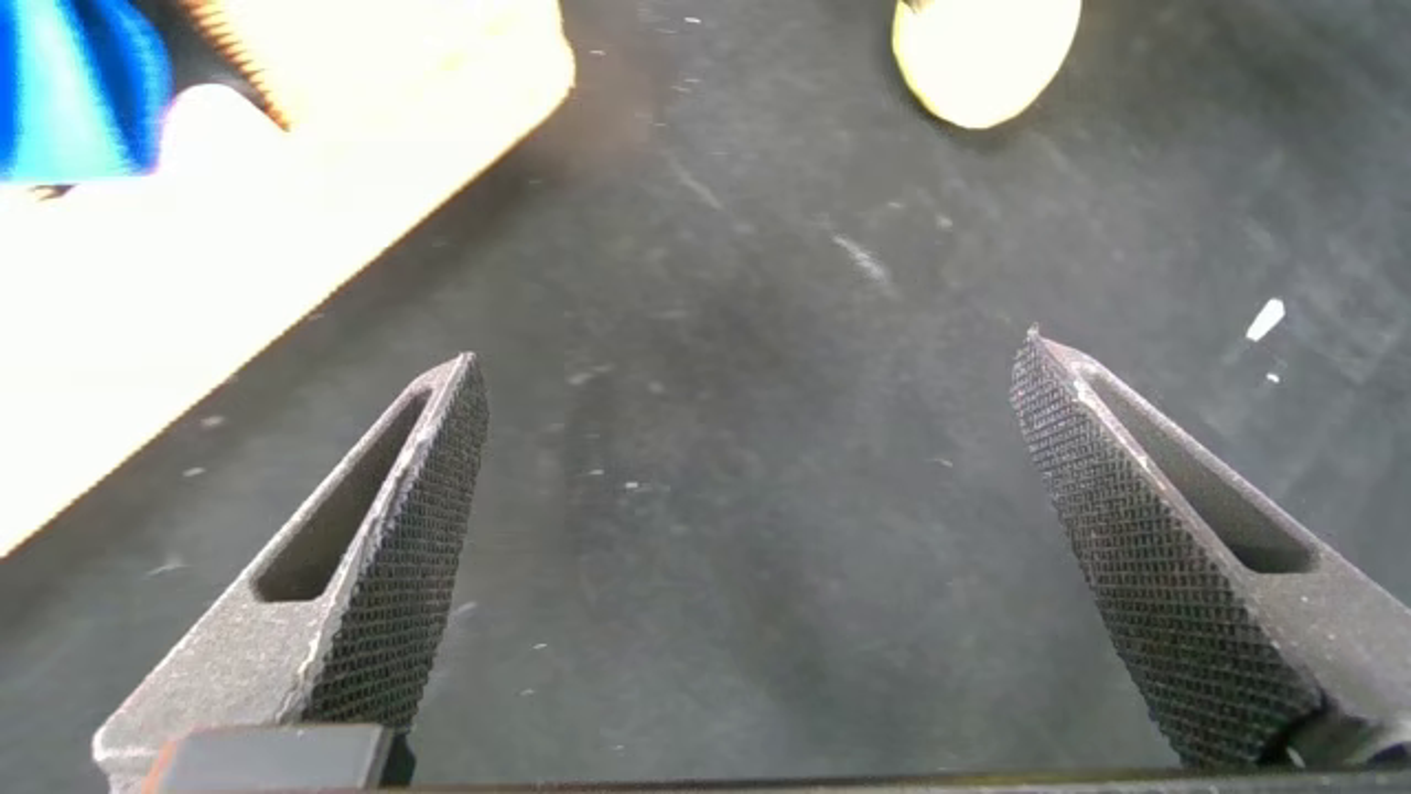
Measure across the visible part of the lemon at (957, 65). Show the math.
Actual span ≈ 6.0 cm
Edge pixels: (896, 65), (1061, 65)
Apparent span = 1061 − 896 = 165 px
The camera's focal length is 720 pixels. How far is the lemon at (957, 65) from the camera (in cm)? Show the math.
Depth = focal length × actual span ÷ apparent span = 720 × 6.0 ÷ 165 = 26.2 cm
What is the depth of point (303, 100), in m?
0.260
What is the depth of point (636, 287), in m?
0.260
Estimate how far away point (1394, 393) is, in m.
0.275
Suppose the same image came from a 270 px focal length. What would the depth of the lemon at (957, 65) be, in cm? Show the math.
Depth = focal length × actual span ÷ apparent span = 270 × 6.0 ÷ 165 = 9.8 cm
